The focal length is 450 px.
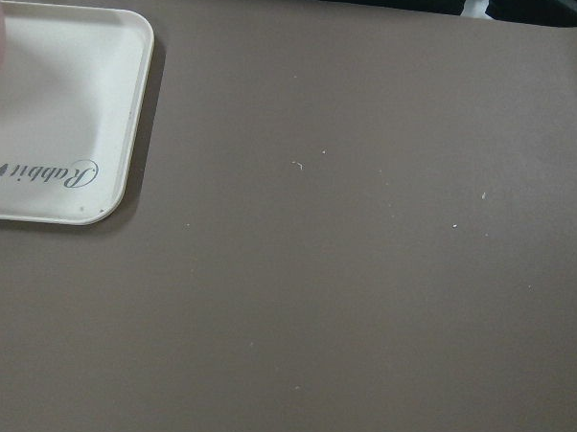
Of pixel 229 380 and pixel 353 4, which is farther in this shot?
pixel 353 4

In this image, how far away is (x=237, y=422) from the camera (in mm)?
327

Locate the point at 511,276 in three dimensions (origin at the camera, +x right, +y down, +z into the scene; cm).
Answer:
(18.6, 5.1, 37.2)

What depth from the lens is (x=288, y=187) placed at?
1.286 ft

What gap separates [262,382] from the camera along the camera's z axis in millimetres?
337

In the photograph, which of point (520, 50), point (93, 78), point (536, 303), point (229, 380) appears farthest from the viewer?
point (520, 50)

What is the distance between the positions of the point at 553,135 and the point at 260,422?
36.6 centimetres

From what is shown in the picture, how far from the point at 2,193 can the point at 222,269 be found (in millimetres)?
198

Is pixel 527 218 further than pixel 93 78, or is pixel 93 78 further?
pixel 93 78

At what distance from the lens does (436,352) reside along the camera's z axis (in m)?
0.349

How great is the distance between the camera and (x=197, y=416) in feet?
1.076

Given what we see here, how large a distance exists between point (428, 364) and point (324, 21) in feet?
1.115

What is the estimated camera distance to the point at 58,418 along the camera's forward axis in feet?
1.063

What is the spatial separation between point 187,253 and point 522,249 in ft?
0.932

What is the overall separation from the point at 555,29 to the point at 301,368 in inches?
16.88

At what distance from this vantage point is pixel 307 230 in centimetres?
37.9

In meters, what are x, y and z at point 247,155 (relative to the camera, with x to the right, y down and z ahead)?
(-0.037, -0.054, 0.401)

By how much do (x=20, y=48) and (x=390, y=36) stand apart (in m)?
0.361

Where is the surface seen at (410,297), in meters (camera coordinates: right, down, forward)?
(0.100, 0.066, 0.363)

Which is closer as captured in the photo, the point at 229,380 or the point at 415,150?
the point at 229,380

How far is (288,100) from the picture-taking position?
1.384 ft

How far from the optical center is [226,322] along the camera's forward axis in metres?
0.351

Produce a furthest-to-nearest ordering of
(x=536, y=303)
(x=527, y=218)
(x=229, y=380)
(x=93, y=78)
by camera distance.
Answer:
(x=93, y=78) > (x=527, y=218) > (x=536, y=303) > (x=229, y=380)
